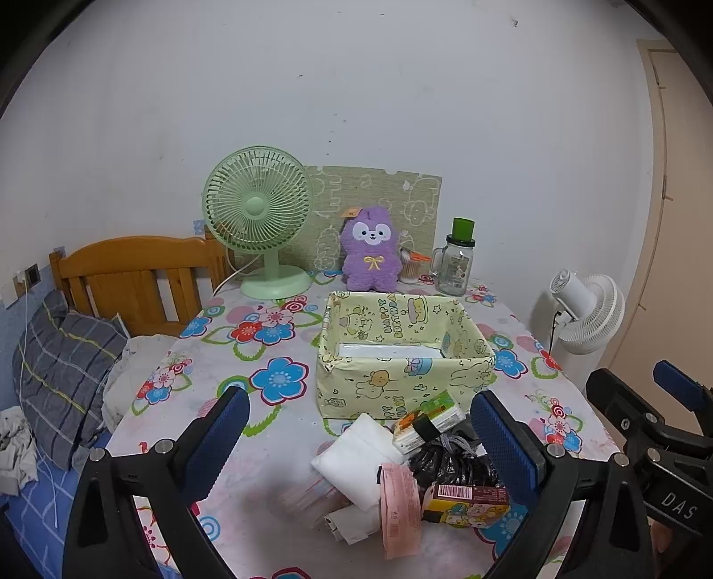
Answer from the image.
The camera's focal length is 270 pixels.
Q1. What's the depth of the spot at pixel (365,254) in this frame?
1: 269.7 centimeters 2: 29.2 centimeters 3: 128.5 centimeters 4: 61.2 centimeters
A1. 4

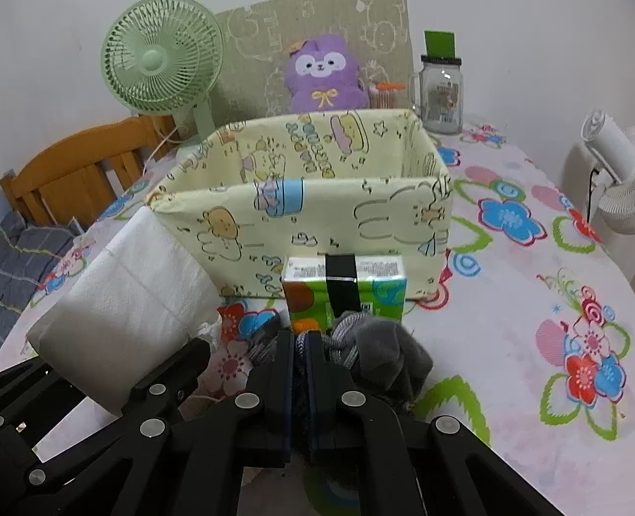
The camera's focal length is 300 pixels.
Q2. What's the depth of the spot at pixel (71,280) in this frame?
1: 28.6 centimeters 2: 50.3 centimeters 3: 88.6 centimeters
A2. 1

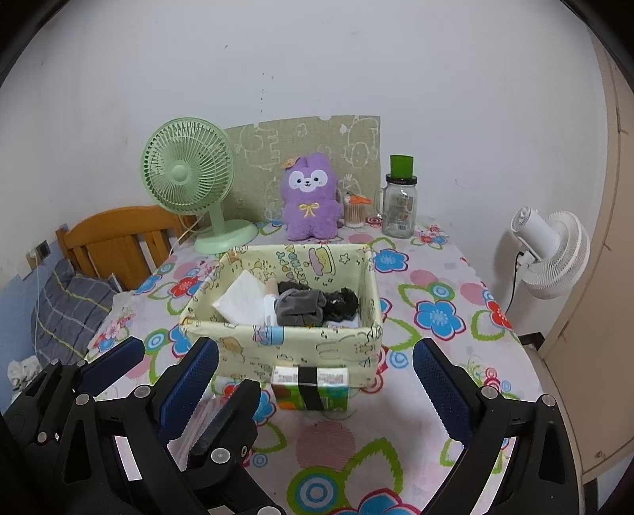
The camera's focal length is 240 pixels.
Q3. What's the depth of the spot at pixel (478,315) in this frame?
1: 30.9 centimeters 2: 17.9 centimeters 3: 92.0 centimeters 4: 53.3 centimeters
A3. 1

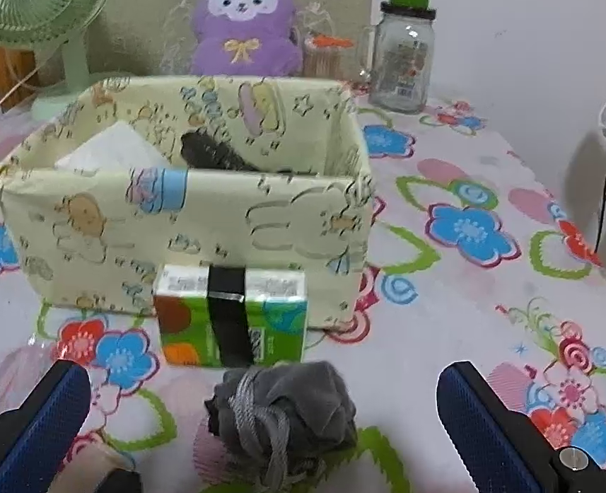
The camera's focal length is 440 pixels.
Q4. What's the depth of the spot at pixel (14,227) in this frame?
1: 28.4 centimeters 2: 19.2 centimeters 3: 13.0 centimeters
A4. 2

